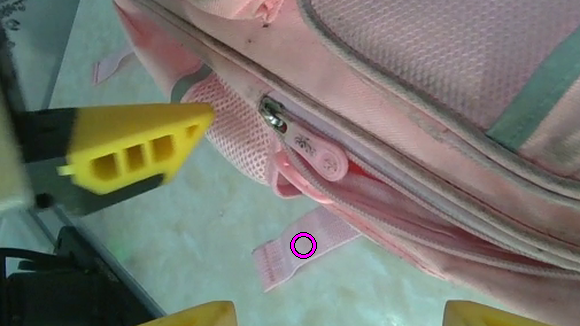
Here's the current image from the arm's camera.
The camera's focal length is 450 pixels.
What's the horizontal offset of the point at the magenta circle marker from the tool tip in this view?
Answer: Left by 1.9cm.
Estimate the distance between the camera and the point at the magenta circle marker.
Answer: 25.5cm.
